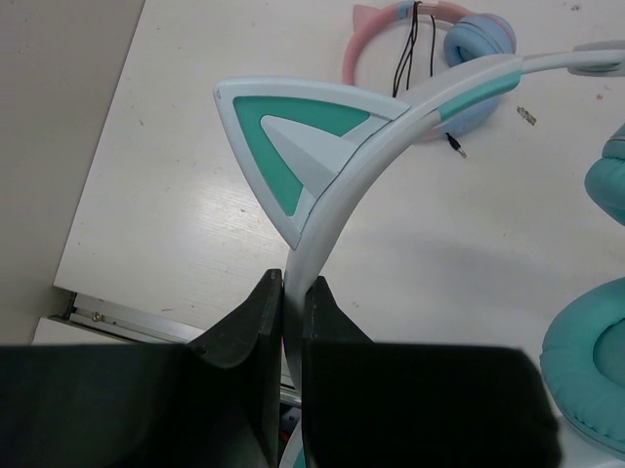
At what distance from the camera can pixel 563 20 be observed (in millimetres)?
513

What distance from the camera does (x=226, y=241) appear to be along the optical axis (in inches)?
19.52

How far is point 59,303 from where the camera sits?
0.51 meters

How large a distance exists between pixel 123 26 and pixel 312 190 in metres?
0.53

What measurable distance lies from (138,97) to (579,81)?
0.59 metres

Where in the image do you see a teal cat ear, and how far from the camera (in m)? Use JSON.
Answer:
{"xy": [283, 146], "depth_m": 0.114}

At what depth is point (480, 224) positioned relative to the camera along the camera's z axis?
493 mm

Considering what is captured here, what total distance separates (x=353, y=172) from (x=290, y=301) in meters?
0.05

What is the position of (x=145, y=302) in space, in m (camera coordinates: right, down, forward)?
(-0.214, 0.084, 0.491)

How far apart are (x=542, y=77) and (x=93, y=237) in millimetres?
632

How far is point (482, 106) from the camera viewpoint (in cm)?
43.5

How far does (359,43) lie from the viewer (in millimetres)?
492

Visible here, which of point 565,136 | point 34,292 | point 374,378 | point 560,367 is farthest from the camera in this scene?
point 565,136

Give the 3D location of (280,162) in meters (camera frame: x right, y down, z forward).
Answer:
(-0.010, -0.023, 0.115)

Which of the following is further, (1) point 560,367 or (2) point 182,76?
(2) point 182,76

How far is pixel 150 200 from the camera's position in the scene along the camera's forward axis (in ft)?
1.64

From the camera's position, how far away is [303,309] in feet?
0.37

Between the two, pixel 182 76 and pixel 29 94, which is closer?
pixel 29 94
